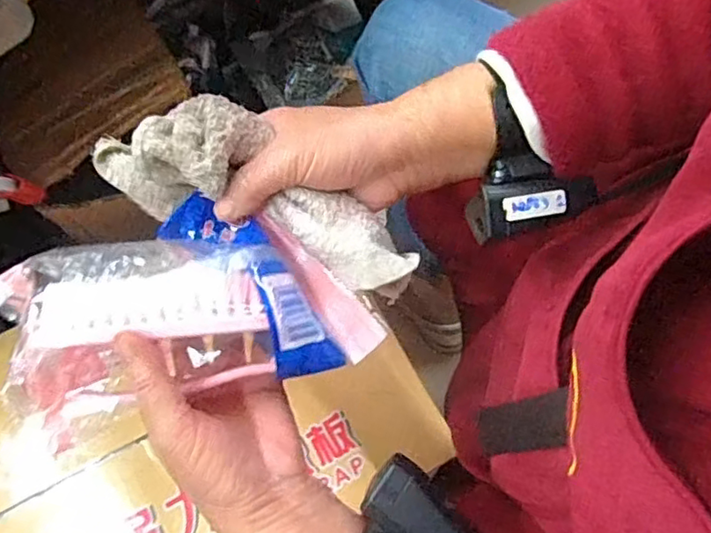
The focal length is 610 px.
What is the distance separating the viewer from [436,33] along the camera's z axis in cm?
48.0

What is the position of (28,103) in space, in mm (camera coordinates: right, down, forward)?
(-301, -150, 567)

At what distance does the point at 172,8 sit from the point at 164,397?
0.69m

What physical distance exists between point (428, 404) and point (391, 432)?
0.04m

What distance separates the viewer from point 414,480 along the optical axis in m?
0.30

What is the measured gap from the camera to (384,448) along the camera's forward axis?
1.807ft

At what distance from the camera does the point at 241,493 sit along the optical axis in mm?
303

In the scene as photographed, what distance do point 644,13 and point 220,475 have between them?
0.31 m

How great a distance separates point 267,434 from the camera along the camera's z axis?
0.33 meters

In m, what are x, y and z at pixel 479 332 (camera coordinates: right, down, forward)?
(0.124, 0.066, 0.605)

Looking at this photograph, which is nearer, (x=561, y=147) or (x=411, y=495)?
(x=411, y=495)

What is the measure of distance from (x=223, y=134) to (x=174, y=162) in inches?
1.19

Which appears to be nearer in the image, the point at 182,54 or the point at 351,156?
the point at 351,156

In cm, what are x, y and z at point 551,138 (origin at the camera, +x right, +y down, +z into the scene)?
(10.9, -7.1, 33.8)

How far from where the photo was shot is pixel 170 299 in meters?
0.32

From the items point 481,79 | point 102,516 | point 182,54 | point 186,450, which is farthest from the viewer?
point 182,54

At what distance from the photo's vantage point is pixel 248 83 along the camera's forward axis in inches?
29.81

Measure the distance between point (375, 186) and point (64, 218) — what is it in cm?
36.6

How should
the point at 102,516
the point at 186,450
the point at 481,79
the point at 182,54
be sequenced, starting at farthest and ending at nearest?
the point at 182,54
the point at 102,516
the point at 481,79
the point at 186,450

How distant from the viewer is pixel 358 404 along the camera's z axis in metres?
0.56

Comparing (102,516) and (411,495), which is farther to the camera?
(102,516)

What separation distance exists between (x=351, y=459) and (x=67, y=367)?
0.992 feet

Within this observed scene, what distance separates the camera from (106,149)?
343mm
